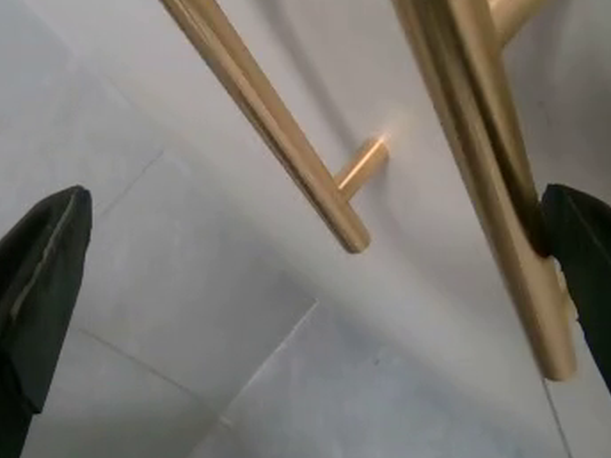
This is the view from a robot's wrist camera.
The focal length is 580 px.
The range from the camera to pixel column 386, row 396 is 77.8 cm.
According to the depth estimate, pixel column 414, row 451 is 72.7 cm from the camera.
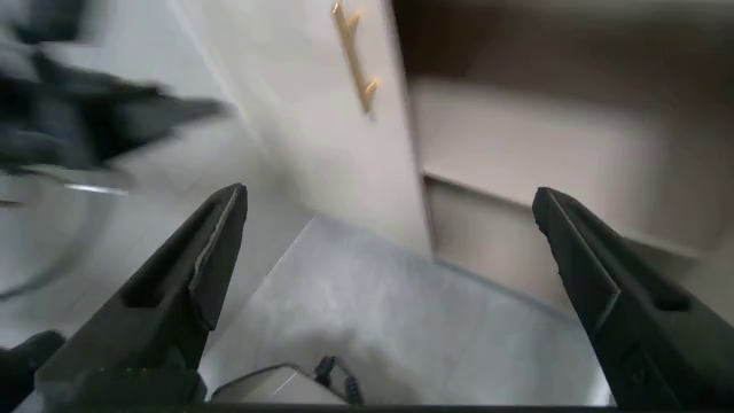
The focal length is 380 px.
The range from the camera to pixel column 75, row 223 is 63.8 cm.
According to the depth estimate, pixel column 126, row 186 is 68.4 cm from the camera.
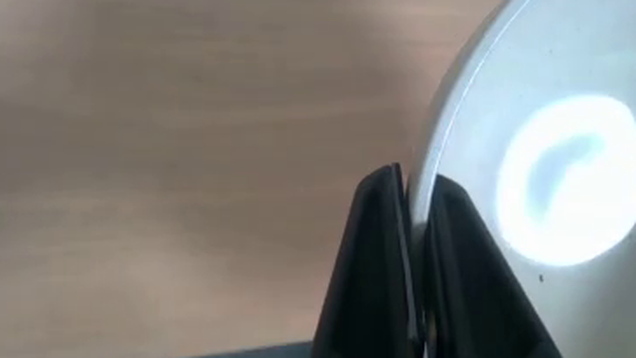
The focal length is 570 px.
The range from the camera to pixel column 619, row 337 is 16.0 cm.
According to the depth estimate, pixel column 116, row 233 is 19.9 cm from the camera.
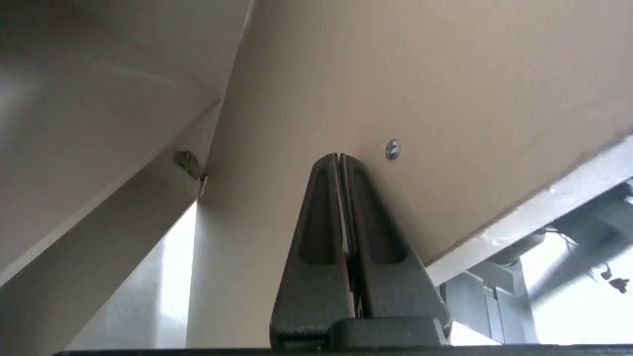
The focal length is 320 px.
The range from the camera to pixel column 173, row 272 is 68.9 cm.
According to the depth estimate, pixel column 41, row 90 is 36.5 cm from the camera.
